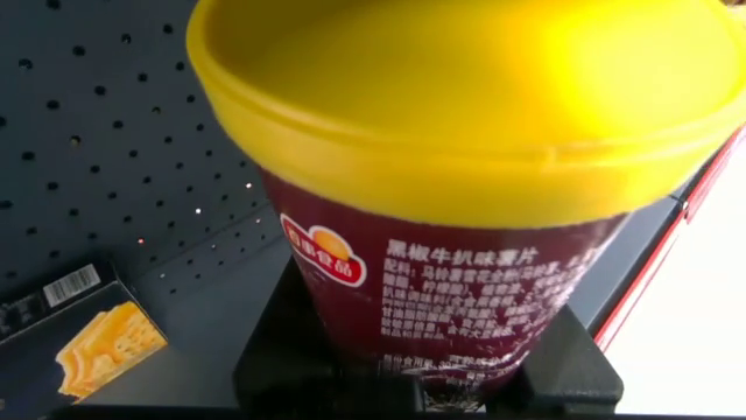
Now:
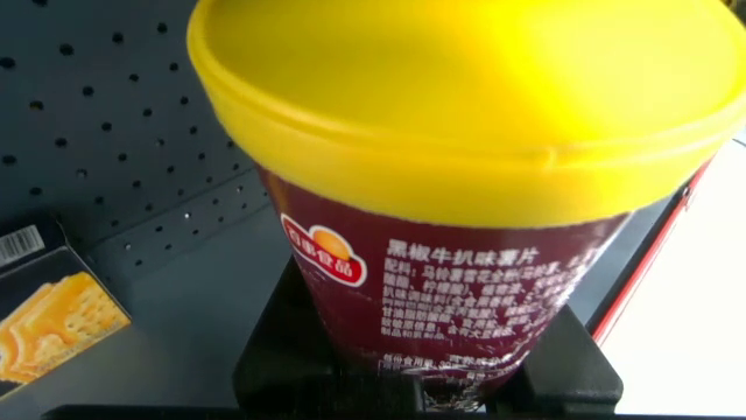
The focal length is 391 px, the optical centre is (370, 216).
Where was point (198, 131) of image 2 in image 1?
[221, 177]
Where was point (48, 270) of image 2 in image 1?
[102, 301]
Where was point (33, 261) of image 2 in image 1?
[91, 294]
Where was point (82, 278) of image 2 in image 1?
[128, 306]
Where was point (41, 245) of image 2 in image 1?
[97, 280]
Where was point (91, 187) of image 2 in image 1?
[134, 229]
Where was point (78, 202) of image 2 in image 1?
[124, 242]
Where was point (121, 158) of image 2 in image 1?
[158, 203]
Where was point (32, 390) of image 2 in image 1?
[88, 402]
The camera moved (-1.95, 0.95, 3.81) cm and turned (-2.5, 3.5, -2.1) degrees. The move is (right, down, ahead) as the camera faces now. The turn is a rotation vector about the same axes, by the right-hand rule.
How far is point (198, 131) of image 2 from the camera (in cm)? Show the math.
Same point in image 1: (221, 177)
Lens distortion: small
Corrected for the turn = (221, 177) rotated by (2.5, -3.5, 2.1) degrees = (194, 152)
Shift in y = 152 − 131 = 21 px
Pixels from centre = 152 − 216 = -64 px
Depth = (focal length × move down − pixels from centre × move ahead) ÷ shift = (391 × 0.95 − (-64) × 3.81) ÷ 21 = (371.45 − (-243.84)) ÷ 21 = 615.29 ÷ 21 = 29.3 cm
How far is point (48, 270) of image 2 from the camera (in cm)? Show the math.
Same point in image 1: (102, 301)
Lens distortion: small
Corrected for the turn = (102, 301) rotated by (2.5, -3.5, 2.1) degrees = (65, 276)
Shift in x = 65 − 48 = 17 px
Pixels from centre = 65 − 370 = -305 px
Depth = (focal length × move right − pixels from centre × move ahead) ÷ shift = (391 × (-1.95) − (-305) × 3.81) ÷ 17 = (-762.45 − (-1162.05)) ÷ 17 = 399.6 ÷ 17 = 23.5 cm
